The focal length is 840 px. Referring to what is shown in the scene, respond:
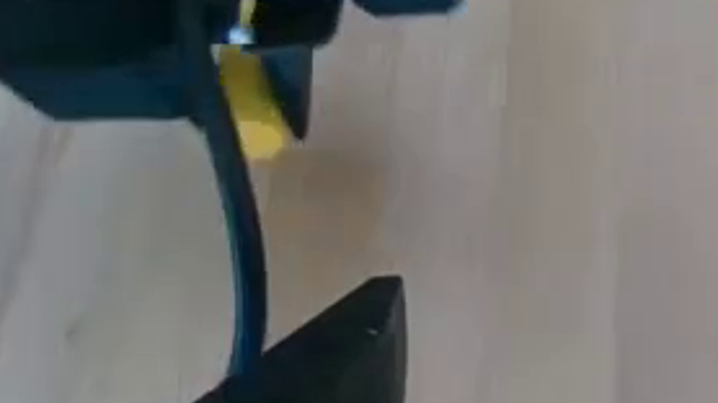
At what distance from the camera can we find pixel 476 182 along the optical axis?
1.105ft

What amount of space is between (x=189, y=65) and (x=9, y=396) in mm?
184

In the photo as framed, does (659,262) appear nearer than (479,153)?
Yes

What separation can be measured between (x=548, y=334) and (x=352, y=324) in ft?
0.747

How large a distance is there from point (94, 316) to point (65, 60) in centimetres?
14.9

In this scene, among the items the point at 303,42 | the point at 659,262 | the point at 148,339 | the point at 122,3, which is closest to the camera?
the point at 122,3

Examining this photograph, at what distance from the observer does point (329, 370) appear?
0.253ft

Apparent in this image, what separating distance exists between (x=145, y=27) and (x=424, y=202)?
151 mm

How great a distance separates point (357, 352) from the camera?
81 mm

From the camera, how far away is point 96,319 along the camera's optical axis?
34.7cm

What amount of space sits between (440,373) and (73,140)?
0.644 ft

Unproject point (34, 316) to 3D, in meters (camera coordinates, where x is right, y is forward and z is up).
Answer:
(-0.124, 0.354, -0.045)

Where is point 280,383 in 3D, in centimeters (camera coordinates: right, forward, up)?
(-0.6, 7.6, -1.6)

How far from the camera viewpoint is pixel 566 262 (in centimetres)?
31.3

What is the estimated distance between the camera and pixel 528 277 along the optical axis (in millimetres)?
314

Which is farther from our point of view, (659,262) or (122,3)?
(659,262)

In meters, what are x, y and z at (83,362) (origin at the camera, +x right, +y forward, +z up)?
(-0.101, 0.340, -0.061)

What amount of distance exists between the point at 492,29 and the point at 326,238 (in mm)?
121

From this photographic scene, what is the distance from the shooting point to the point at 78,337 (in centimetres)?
34.6

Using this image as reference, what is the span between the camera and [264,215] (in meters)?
0.351

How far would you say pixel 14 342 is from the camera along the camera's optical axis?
351mm

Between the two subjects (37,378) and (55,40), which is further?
(37,378)

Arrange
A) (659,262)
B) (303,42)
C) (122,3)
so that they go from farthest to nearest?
(659,262), (303,42), (122,3)
